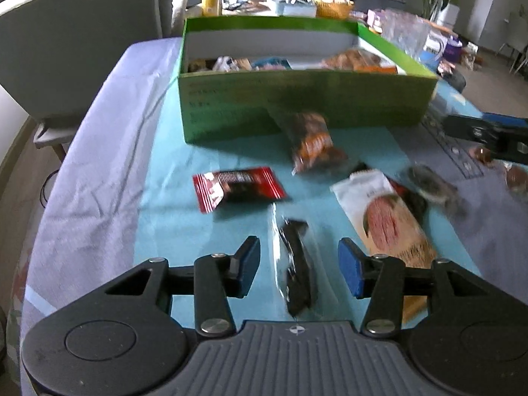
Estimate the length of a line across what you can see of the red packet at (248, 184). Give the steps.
Actual size ~ 6.4 cm
Opposite edges: (196, 194), (277, 180)
Size in pixels = sqrt((277 - 196)**2 + (194 - 180)**2) = 82 px
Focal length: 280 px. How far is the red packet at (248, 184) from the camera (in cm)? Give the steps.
Depth = focal length * actual size / size in pixels = 280 * 6.4 / 82 = 21.9 cm
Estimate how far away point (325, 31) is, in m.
0.419
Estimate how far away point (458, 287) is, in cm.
7.9
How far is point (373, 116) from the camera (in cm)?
30.1
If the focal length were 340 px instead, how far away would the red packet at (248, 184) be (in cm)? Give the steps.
Depth = focal length * actual size / size in pixels = 340 * 6.4 / 82 = 26.5 cm
